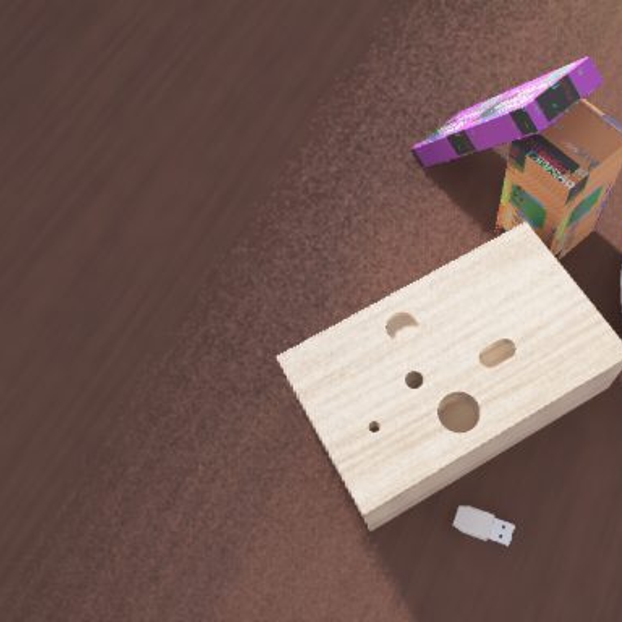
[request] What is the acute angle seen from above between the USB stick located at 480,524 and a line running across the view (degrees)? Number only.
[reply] 23
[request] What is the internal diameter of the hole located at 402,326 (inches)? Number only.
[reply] 0.7
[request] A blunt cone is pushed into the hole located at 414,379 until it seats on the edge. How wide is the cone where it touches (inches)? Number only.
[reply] 0.4
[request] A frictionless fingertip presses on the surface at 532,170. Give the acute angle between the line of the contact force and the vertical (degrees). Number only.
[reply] 89
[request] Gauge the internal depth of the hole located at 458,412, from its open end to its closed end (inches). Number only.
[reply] 0.7
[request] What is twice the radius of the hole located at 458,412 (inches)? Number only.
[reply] 0.9
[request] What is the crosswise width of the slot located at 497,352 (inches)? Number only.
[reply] 0.5
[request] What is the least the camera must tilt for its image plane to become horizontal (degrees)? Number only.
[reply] 27
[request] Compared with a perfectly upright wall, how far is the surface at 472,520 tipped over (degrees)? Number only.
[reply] 89
